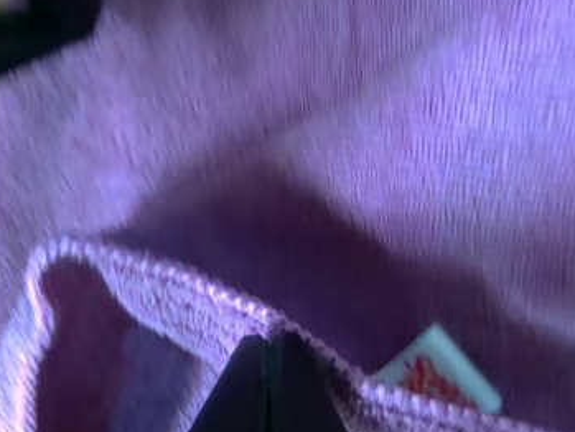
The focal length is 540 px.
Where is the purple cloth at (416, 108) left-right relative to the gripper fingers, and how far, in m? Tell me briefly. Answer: Best guess: 0.033 metres to the right.
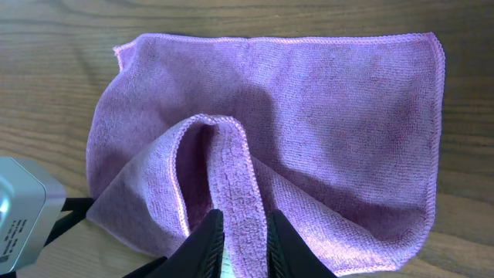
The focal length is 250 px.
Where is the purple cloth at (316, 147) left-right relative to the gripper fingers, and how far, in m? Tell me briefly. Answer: Best guess: 0.053 metres to the right.
